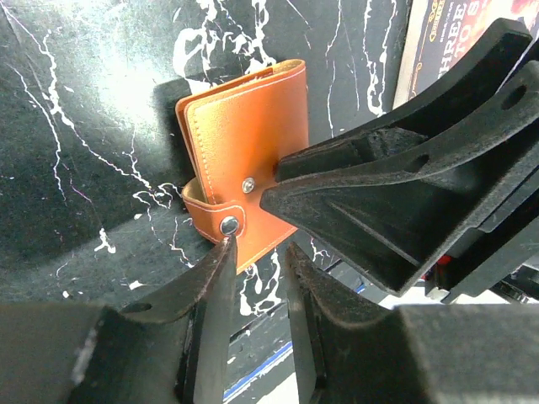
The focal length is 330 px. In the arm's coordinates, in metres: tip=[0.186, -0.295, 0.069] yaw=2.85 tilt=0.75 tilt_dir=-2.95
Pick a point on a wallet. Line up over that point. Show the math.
Wallet: at (244, 124)
Where the gripper would land: (228, 221)
Gap right in the image ≈ 0.018 m
Gap up in the image ≈ 0.044 m
Image right, in the arm's axes = (cos(yaw), sin(yaw)) = (cos(2.85), sin(2.85)) = (-0.958, 0.287)
Image up, in the arm's axes = (-sin(yaw), cos(yaw)) = (-0.287, -0.958)
Move = gap right × image right + gap up × image up = 0.018 × (-0.958, 0.287) + 0.044 × (-0.287, -0.958) = (-0.030, -0.037) m
Goal = tip + move = (0.186, -0.295) + (-0.030, -0.037) = (0.156, -0.332) m
Distance to move = √((-0.030)² + (-0.037)²) = 0.048 m
Lined up before moving (within 0.02 m)? 0.048 ≥ 0.02, so no
